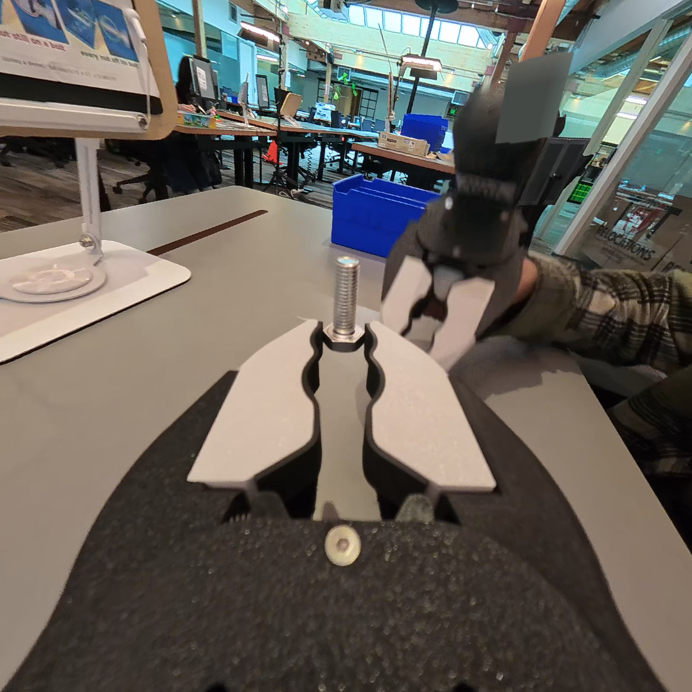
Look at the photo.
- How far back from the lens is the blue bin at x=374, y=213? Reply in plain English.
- The depth at the blue bin at x=374, y=213 is 505 mm.
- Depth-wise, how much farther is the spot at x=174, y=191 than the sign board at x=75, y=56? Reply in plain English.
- Compared with the sign board at x=75, y=56, the spot at x=174, y=191 is farther from the lens by 2548 mm.
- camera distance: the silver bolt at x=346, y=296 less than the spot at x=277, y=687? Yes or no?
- No.
